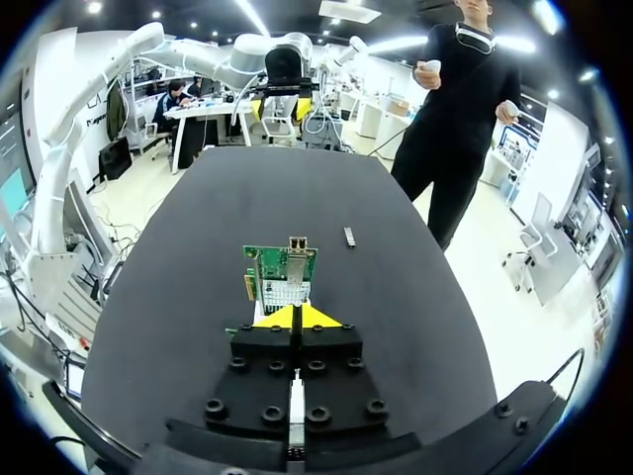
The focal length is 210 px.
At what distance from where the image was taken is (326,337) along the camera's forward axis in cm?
8.6

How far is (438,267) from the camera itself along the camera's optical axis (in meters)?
0.358

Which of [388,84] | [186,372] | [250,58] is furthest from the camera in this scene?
[388,84]

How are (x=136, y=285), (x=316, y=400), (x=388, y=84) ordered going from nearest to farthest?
(x=316, y=400) < (x=136, y=285) < (x=388, y=84)

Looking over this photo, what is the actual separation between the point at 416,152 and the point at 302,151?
548 millimetres

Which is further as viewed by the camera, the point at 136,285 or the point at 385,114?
the point at 385,114

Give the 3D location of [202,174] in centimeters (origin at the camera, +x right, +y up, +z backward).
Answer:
(-30.5, 16.8, -55.6)

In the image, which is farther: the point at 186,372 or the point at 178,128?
the point at 178,128

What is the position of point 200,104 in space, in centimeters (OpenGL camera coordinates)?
(-111.2, 134.9, -172.7)

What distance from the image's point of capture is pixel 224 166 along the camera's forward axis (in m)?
0.595

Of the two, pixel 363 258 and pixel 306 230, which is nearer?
pixel 363 258

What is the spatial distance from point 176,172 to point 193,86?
3.926 ft

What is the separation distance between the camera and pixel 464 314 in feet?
0.904

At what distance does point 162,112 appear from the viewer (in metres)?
2.002

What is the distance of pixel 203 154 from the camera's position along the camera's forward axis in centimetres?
66.6

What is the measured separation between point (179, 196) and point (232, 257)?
27.3 cm

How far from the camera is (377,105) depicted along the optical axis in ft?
9.861

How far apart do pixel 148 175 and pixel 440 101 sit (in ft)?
9.655

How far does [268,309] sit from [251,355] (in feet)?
0.509

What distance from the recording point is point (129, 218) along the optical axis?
4.858 feet

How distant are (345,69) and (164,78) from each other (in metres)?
3.313

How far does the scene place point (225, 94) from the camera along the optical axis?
1.987m

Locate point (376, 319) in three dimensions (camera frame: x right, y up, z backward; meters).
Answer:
(0.106, -0.131, -0.279)
